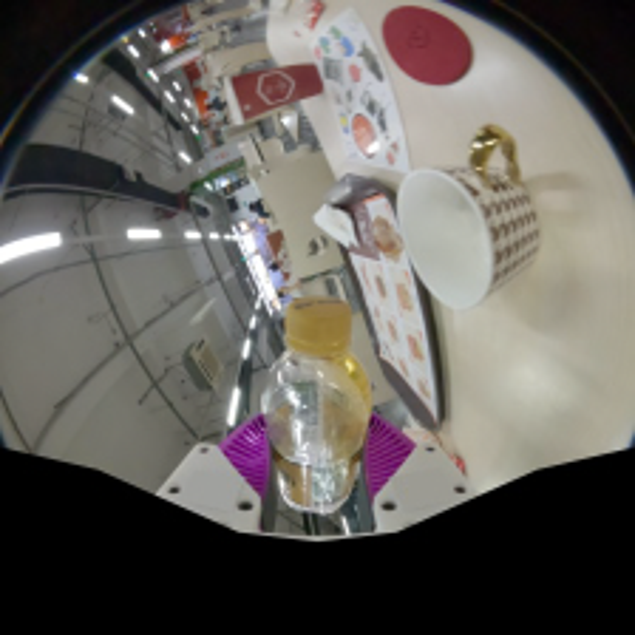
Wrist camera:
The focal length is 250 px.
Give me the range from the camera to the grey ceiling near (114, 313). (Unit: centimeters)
272.2 centimeters
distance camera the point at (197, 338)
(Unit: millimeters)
5284 millimeters
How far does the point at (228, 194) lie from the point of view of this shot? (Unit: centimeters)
640.2 centimeters
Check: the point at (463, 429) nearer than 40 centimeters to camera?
Yes
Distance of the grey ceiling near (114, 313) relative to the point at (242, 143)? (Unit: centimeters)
374.0 centimeters
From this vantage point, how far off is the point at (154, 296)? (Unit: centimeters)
412.3 centimeters
